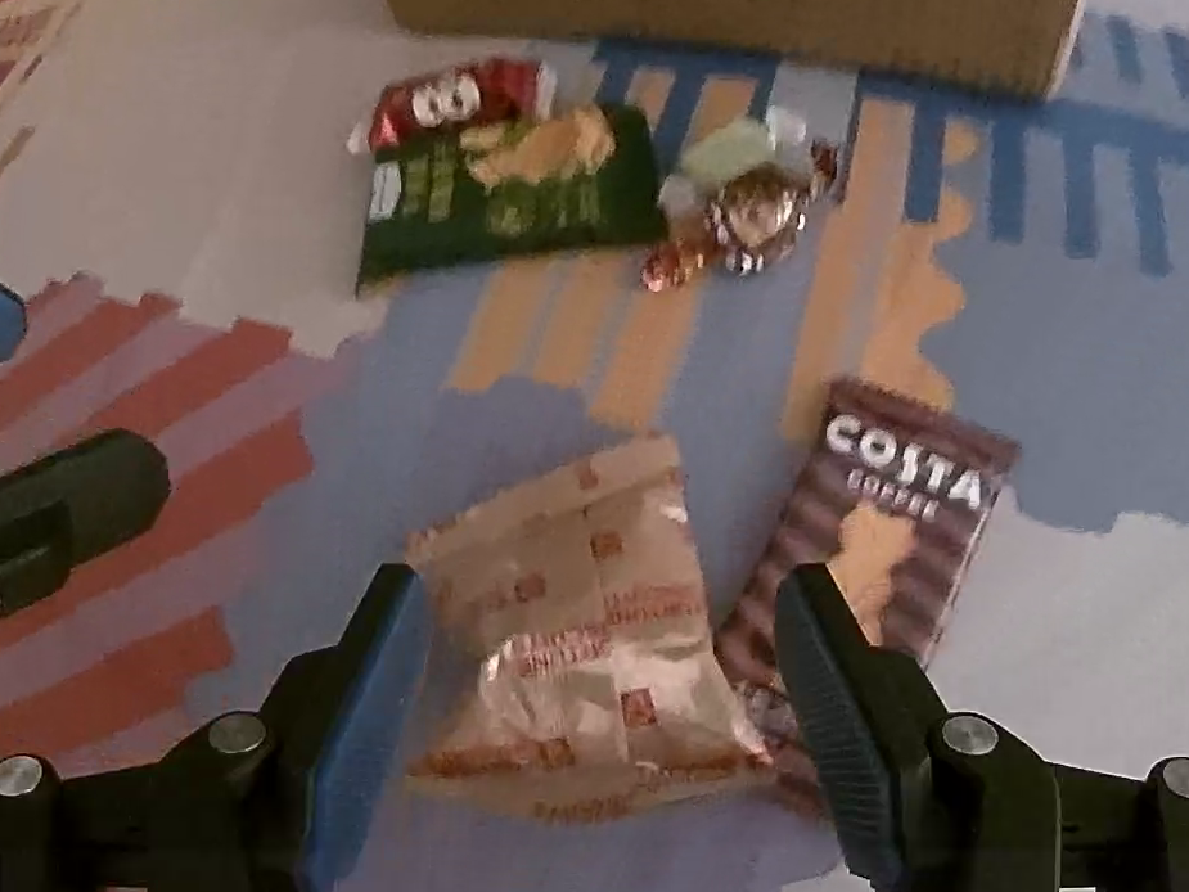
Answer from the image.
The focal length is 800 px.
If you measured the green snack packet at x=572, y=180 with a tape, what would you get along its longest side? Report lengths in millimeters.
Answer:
83 mm
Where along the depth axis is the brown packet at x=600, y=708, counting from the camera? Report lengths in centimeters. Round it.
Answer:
12 cm
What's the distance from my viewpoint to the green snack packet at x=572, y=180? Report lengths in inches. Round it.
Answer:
8 in
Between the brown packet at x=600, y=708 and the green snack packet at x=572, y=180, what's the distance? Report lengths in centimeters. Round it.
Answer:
14 cm
